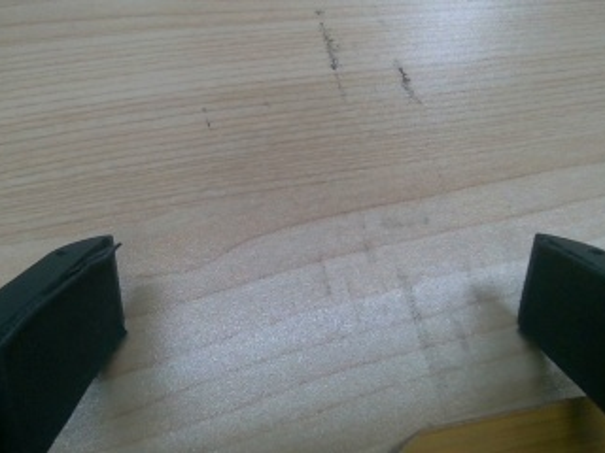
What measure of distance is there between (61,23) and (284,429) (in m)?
0.150

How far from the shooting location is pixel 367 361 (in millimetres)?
95

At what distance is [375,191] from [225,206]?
41mm

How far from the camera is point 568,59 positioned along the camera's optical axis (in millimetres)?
141

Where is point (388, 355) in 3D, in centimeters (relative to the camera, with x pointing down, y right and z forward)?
(3.0, 2.0, 9.6)

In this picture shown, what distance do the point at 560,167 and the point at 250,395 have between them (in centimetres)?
10.6

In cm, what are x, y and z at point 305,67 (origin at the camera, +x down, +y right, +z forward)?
(-5.2, 0.1, 13.4)

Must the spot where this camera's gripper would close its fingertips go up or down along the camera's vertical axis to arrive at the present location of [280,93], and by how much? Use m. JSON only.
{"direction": "up", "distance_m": 0.048}

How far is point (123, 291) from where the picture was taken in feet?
0.320

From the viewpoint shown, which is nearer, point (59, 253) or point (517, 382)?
point (59, 253)

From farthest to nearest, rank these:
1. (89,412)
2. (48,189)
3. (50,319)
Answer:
(48,189) → (89,412) → (50,319)

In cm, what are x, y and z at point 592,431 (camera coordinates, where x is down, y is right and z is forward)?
(3.9, 5.5, 8.1)

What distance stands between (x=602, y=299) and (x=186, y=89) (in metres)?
0.117

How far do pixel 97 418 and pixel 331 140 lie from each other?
0.093m

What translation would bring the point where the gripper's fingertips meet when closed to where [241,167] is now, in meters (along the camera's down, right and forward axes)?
(-0.023, -0.020, 0.003)

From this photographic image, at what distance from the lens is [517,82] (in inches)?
5.34

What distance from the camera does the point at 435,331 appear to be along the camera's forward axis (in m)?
0.099

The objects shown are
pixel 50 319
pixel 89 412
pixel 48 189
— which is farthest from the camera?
pixel 48 189

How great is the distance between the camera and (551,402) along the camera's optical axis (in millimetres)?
91

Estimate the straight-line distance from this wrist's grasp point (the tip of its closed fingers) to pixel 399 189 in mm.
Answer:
29

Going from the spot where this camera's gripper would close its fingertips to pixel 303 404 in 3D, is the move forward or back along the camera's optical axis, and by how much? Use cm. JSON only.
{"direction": "back", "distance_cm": 2.3}

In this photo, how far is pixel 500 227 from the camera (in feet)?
0.369

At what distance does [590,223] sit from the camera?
0.376ft

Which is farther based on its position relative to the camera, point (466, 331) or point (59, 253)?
point (466, 331)

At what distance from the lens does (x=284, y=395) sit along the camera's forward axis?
3.57 inches

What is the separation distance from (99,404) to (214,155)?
0.070m
